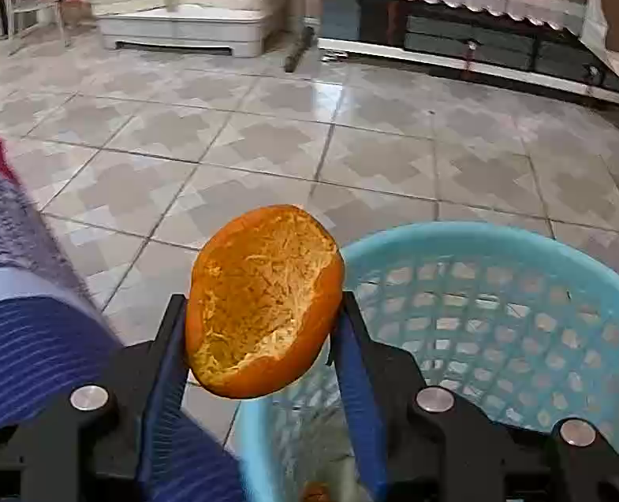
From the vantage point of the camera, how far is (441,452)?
0.067 metres

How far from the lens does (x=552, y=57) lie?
5.261 feet

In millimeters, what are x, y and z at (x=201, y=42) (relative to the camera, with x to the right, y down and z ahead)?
(-415, -812, 1744)

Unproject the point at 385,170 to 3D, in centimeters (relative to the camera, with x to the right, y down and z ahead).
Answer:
(19.8, -20.6, 124.6)

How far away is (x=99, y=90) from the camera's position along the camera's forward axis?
1529 mm

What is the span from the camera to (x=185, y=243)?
99.9cm

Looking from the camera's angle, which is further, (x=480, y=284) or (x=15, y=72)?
(x=15, y=72)

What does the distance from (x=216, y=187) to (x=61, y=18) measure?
166.6 centimetres

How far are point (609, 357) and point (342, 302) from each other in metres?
0.252

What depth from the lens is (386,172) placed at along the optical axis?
1.247 m

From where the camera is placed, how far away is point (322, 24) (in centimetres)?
172.5

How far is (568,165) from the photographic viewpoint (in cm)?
134.1

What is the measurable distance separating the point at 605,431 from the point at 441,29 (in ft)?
5.508

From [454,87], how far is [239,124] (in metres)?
0.850

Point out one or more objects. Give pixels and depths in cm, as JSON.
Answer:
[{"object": "light blue trash basket", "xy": [537, 287], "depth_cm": 29.5}, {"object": "orange peel", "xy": [261, 301], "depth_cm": 10.6}]

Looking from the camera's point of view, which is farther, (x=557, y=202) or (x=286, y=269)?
(x=557, y=202)

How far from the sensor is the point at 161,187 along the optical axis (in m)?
1.135

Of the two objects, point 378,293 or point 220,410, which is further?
point 220,410
